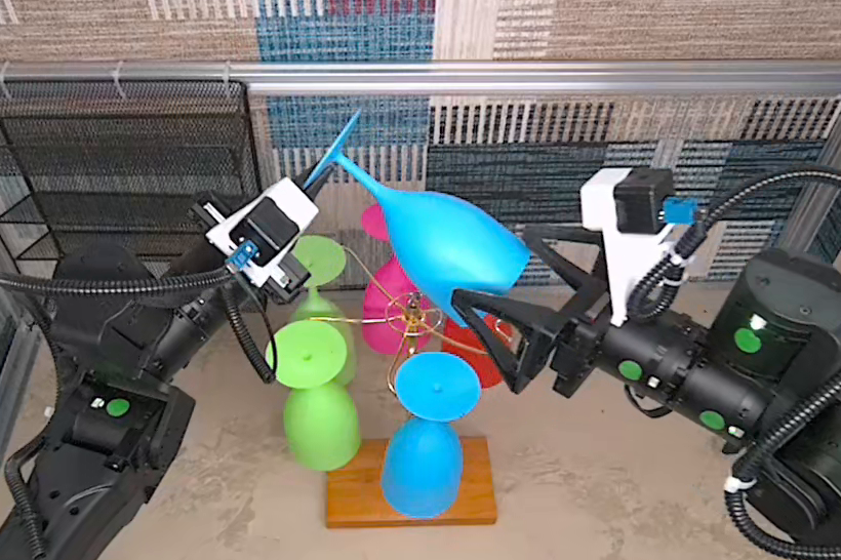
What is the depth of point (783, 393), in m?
0.44
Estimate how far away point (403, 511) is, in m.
0.79
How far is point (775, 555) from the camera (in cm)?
43.6
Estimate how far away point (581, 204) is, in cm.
47.1
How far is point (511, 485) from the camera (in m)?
1.01
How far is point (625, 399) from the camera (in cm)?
54.6
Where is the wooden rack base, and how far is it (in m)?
(351, 504), 0.969 m
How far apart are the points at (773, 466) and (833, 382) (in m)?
0.06
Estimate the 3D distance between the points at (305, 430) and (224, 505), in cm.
25.9
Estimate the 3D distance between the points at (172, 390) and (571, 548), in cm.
60.3
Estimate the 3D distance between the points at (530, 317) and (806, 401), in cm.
15.9
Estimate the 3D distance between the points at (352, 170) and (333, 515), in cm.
50.7
